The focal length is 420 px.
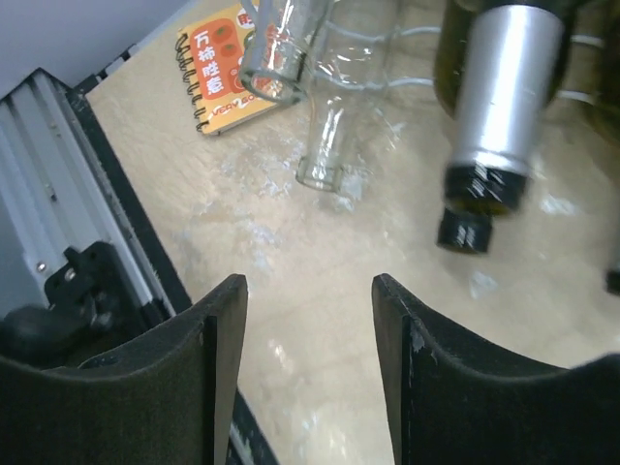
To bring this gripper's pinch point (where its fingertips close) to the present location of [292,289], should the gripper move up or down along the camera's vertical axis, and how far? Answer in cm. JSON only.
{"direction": "down", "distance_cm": 2.3}

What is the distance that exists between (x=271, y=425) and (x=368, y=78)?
25.2 centimetres

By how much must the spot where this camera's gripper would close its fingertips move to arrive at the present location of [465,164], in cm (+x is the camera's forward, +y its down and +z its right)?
(-0.8, -4.1, 5.3)

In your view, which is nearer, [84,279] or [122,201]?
[84,279]

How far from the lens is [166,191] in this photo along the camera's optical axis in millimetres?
353

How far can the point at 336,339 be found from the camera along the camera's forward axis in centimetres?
28.9

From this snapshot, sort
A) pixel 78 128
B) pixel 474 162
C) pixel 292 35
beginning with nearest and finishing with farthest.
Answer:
pixel 474 162 < pixel 292 35 < pixel 78 128

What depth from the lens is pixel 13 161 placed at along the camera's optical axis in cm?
39.9

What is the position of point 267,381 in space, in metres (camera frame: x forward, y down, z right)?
(0.297, 0.105, -0.030)

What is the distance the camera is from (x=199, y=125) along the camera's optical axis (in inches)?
13.52

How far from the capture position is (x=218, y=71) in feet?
1.14

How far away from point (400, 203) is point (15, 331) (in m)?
0.24

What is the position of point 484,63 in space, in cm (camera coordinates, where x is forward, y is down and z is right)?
(14.6, -5.9, 6.1)

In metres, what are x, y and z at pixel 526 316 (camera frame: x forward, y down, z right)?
(0.259, 0.052, 0.135)

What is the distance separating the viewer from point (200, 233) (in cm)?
33.5

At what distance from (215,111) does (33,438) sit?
32.3 cm

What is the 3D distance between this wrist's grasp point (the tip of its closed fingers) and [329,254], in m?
0.15

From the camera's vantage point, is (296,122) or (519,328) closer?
(519,328)

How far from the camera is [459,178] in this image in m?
0.14

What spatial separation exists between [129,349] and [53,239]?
1.120ft

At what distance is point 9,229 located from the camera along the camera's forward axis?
38.5cm

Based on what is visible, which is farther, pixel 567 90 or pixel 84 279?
pixel 84 279

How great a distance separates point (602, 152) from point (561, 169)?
1.03 inches

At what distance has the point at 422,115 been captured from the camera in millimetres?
303

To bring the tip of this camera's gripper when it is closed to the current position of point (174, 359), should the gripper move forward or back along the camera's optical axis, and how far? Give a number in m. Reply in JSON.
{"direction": "back", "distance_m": 0.073}

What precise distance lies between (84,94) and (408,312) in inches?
16.74

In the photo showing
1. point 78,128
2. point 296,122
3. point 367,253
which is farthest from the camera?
point 78,128
